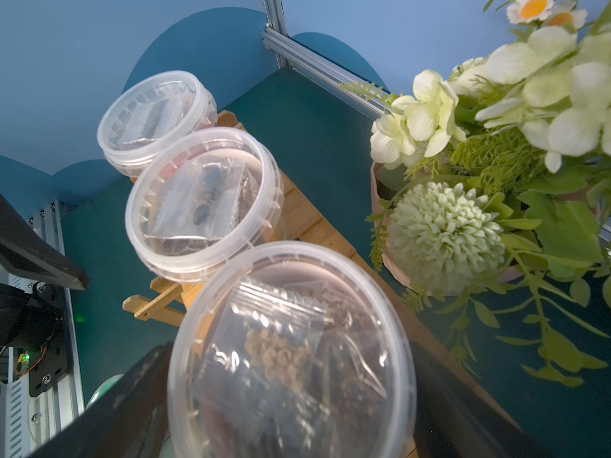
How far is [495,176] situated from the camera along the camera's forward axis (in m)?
0.168

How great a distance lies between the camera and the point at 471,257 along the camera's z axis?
150mm

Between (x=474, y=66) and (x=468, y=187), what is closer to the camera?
(x=468, y=187)

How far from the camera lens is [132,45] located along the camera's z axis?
494 millimetres

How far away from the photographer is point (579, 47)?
0.404 feet

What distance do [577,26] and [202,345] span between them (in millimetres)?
241

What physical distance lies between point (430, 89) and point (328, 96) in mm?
531

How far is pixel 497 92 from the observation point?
170 millimetres

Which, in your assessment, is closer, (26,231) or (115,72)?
(26,231)

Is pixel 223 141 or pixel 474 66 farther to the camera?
pixel 474 66

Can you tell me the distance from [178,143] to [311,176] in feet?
1.401

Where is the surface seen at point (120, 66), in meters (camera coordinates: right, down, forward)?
(-0.402, -0.327, 0.504)

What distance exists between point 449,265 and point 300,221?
8.9cm

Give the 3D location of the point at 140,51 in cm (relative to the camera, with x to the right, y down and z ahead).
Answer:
(-35.9, -36.1, 50.9)

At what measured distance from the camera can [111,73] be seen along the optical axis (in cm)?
50.2

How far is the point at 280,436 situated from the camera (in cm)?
7.8

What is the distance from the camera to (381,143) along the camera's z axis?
0.191 metres

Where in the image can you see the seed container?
(288,337)
